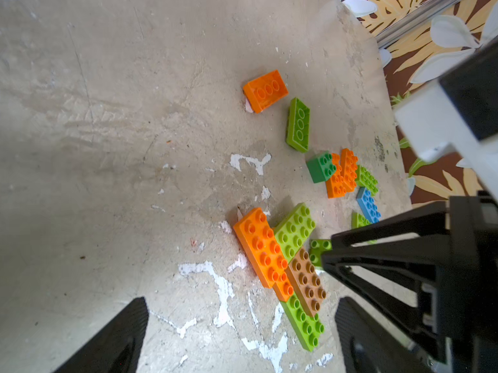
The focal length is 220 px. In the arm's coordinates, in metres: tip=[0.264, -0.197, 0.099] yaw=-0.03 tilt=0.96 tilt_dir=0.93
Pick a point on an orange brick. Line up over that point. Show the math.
Orange brick: at (265, 90)
Where the gripper would land: (168, 286)
Gap right in the picture ≈ 0.089 m
Gap up in the picture ≈ 0.193 m
Picture right, in the arm's axes = (cos(yaw), sin(yaw)) = (cos(-0.03), sin(-0.03)) = (1.000, -0.030)
Picture up, in the arm's axes = (-sin(yaw), cos(yaw)) = (0.030, 1.000)
Move = gap right · picture right + gap up · picture up = 0.089 · (1.000, -0.030) + 0.193 · (0.030, 1.000) = (0.095, 0.190) m
Target = tip + move = (0.264, -0.197) + (0.095, 0.190) = (0.359, -0.007) m
Length of the move = √(0.095² + 0.190²) = 0.212 m
Lined up before the move (within 0.02 m)? 0.212 ≥ 0.02, so no
